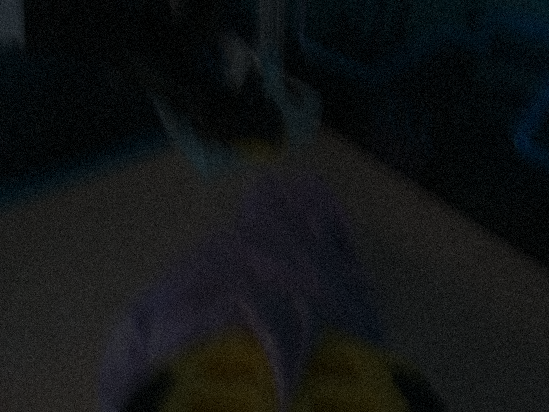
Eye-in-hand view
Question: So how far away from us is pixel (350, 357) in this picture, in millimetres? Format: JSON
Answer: {"estimate_mm": 70}

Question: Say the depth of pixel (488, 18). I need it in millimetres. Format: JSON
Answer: {"estimate_mm": 428}

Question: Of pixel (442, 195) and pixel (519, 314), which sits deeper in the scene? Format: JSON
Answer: {"estimate": "pixel (442, 195)"}

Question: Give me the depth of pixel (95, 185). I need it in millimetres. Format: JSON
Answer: {"estimate_mm": 613}

